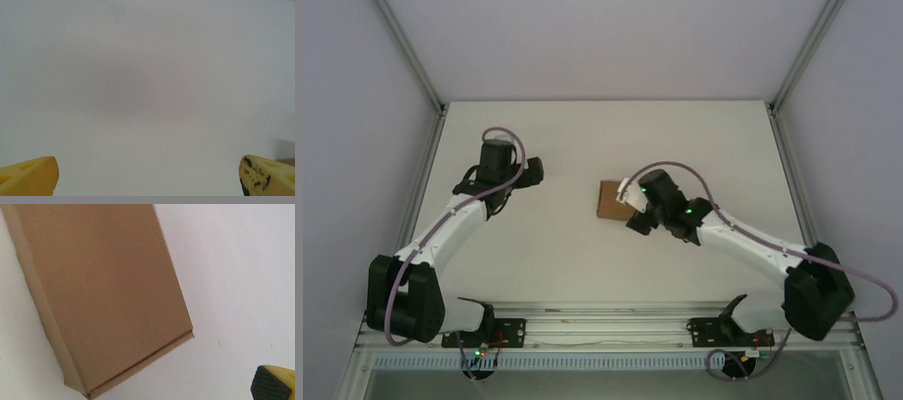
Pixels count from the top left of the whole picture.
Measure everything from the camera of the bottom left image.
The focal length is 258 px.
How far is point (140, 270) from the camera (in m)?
0.186
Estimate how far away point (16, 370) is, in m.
0.186
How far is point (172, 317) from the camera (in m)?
0.198
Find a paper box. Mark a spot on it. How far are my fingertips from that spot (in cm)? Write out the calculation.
Where the fingertips would meet: at (124, 381), depth ≈ 9.4 cm
Paper box: at (97, 270), depth ≈ 17.0 cm
Ahead = object depth - fingertip depth = 17.0 - 9.4 = 7.6 cm
Right of the fingertips ≈ -1.7 cm
Down from the fingertips ≈ -4.4 cm
Total distance = √(ahead² + right² + down²) = √(7.6² + (-1.7)² + (-4.4)²) = 8.9 cm
